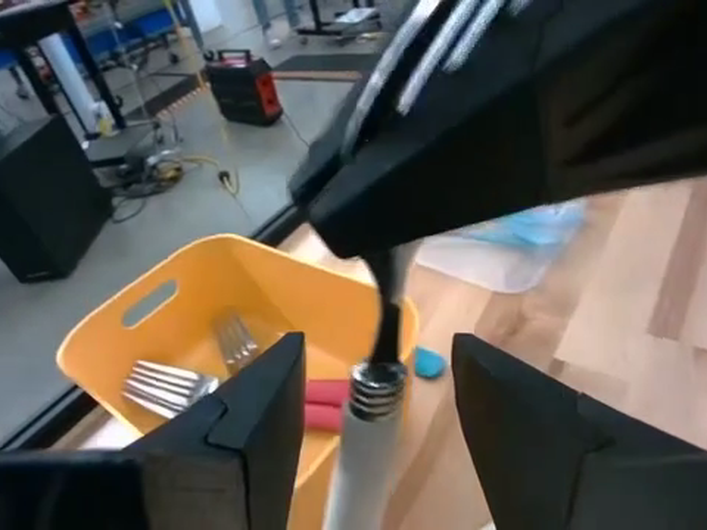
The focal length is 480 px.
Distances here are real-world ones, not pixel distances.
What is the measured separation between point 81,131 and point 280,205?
1.890 meters

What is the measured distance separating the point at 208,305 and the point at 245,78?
283.8 centimetres

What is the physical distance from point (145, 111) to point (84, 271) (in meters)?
1.718

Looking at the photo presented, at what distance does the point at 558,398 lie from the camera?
0.242ft

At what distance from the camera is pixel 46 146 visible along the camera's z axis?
6.954 feet

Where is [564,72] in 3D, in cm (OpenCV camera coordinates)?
(2.7, -2.5, 6.2)

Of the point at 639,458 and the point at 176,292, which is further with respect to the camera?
the point at 176,292

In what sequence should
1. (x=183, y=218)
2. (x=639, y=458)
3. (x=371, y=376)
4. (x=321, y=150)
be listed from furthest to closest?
(x=183, y=218) → (x=371, y=376) → (x=321, y=150) → (x=639, y=458)

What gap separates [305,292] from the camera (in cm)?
32.2

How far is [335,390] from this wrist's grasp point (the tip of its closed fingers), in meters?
0.198

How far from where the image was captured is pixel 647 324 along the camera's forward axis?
1.037ft

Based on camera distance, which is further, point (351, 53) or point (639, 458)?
point (351, 53)

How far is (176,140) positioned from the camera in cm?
320.3

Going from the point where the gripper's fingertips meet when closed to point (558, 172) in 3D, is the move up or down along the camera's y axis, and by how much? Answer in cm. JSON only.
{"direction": "up", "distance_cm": 3.4}

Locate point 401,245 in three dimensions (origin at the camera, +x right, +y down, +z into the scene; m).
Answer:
(0.008, -0.003, 0.077)

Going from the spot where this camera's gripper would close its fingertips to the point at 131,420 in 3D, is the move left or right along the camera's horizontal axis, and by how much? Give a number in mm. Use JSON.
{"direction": "left", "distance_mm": 148}

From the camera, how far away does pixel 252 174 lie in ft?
8.471

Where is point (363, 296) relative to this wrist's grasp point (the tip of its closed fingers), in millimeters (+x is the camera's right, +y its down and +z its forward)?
(-1, -1, 174)

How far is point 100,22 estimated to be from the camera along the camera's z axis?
118.57 inches

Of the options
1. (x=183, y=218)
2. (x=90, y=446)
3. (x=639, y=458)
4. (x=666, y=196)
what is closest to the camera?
(x=639, y=458)

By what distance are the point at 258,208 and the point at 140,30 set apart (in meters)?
2.132

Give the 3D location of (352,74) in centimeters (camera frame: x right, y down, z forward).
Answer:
(-1.0, -141.0, 353.3)

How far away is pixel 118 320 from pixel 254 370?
275mm

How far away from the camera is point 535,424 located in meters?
0.071

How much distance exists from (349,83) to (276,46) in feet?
4.864

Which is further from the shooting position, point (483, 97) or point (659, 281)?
point (659, 281)

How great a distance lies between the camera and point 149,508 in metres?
0.035
